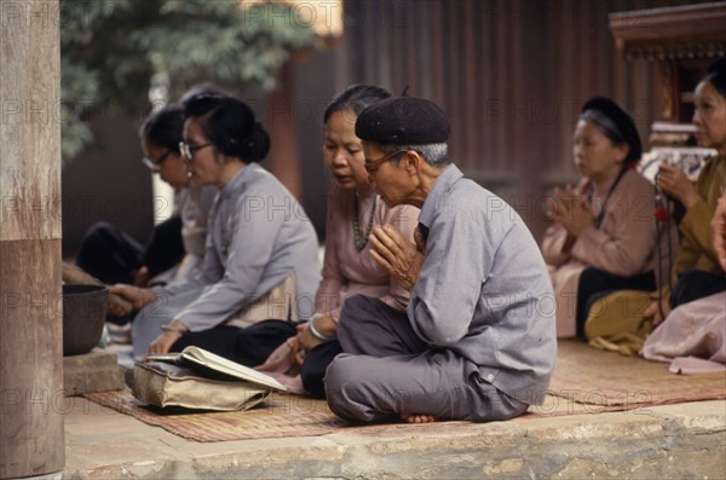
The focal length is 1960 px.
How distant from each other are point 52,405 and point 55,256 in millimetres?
494

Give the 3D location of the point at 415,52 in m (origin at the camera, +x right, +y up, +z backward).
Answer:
(0.43, 1.52, -15.84)

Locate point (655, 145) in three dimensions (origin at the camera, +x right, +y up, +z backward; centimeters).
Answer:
(169, 54, -1131)

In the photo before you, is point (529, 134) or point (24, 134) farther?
point (529, 134)

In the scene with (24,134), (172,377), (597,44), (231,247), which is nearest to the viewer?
(24,134)

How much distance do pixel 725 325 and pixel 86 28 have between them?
34.2ft

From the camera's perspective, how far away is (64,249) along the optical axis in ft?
70.7

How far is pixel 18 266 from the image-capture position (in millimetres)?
6431

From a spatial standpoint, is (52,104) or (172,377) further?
(172,377)

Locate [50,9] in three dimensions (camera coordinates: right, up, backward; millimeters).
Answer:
(-1017, 751, -6369)

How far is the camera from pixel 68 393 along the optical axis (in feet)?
28.4

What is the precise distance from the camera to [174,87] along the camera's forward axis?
762 inches

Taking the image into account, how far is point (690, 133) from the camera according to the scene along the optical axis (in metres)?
11.0

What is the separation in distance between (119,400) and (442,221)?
205 cm

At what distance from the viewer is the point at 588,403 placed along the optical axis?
797 cm

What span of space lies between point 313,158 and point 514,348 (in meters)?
16.6

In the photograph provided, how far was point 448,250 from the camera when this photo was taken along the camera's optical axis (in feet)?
22.9

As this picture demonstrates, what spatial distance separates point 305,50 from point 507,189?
6234mm

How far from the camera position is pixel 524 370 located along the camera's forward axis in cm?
732

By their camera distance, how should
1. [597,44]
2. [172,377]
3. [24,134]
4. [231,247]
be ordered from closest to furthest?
[24,134] < [172,377] < [231,247] < [597,44]

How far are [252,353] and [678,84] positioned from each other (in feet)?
11.4

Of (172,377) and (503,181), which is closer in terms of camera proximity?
(172,377)

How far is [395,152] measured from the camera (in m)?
7.23
